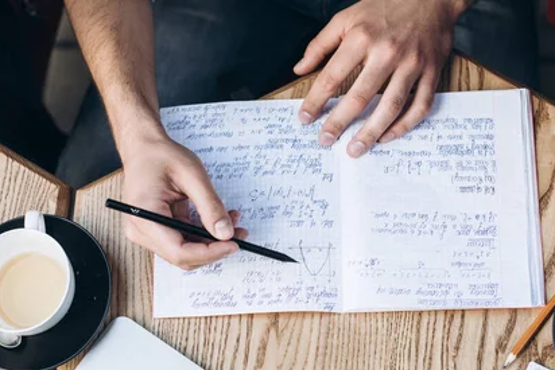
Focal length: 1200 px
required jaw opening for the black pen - 0.3 inches
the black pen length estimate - 6.8 inches
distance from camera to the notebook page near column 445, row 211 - 41.4 inches
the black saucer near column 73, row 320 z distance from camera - 41.5 inches
